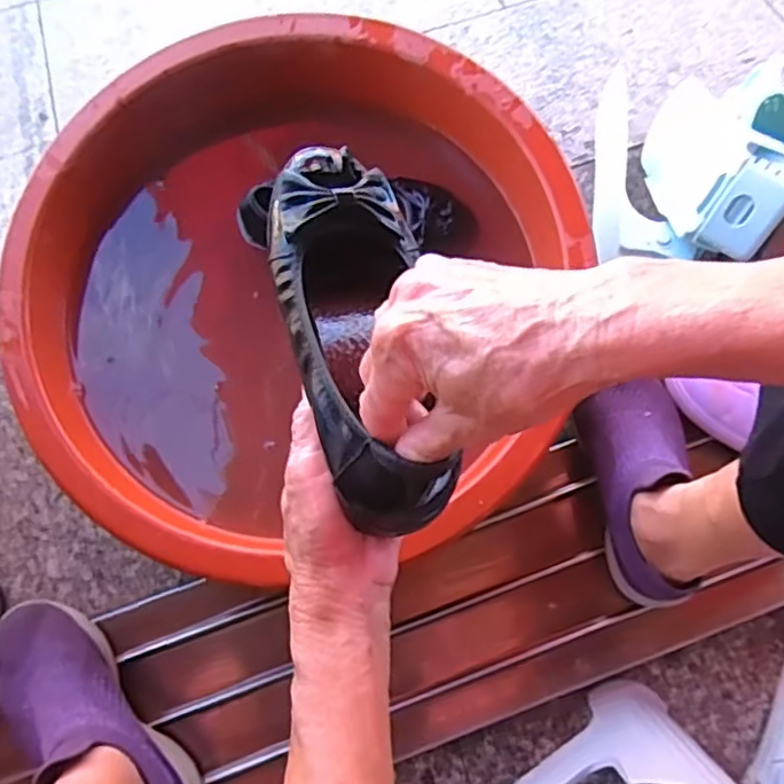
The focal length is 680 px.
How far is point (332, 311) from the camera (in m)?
0.340
